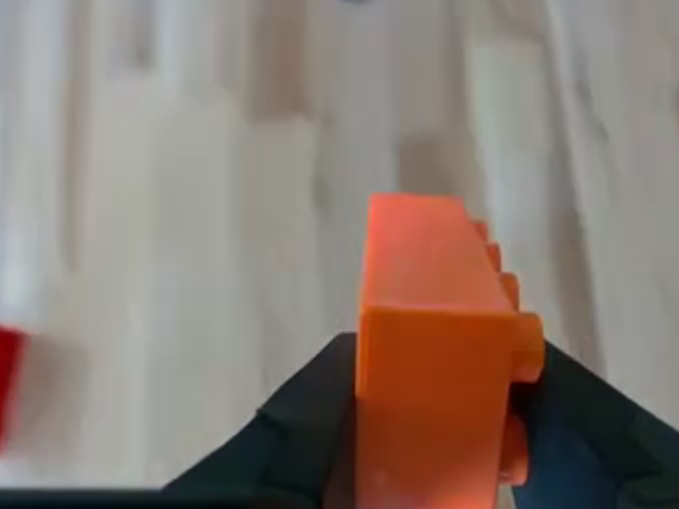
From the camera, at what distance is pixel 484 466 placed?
3.22 inches

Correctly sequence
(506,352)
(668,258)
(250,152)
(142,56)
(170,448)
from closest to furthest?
(506,352)
(668,258)
(170,448)
(250,152)
(142,56)

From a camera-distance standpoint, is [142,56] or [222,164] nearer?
[222,164]

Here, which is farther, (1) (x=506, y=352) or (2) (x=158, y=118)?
(2) (x=158, y=118)

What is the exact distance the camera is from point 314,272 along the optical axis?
1.054 feet

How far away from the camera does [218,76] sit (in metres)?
0.363

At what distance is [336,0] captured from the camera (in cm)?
35.9

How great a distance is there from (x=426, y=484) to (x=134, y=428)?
0.268 m

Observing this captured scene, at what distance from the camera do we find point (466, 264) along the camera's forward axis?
94 mm

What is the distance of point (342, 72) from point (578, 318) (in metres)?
0.175

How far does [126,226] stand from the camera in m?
0.350

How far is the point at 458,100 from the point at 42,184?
0.765 ft

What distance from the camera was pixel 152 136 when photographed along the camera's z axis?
1.186ft

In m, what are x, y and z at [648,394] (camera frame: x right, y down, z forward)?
(0.135, 0.061, 0.275)

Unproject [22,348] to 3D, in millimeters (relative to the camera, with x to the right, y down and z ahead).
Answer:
(-165, 49, 345)

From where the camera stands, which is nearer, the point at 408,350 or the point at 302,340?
the point at 408,350

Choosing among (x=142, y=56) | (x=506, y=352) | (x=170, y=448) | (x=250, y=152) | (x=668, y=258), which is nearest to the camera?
(x=506, y=352)

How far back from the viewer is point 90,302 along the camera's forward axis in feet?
1.126

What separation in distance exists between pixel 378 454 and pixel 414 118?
0.881 feet

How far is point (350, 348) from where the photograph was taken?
98 mm

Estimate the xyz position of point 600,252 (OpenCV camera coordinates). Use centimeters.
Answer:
(12.1, -0.1, 29.4)

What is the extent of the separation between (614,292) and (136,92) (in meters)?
0.276

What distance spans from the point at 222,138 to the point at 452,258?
27.5 centimetres
